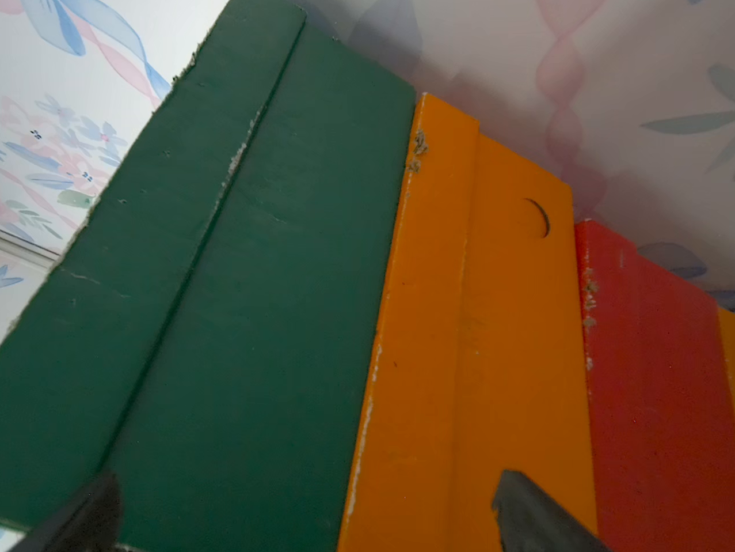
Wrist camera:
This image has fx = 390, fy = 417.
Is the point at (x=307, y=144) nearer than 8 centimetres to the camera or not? nope
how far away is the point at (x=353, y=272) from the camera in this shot 17.6 centimetres
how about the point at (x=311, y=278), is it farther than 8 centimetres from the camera yep
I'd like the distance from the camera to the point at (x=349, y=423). 15.1 centimetres
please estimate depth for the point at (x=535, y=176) 25.9 centimetres
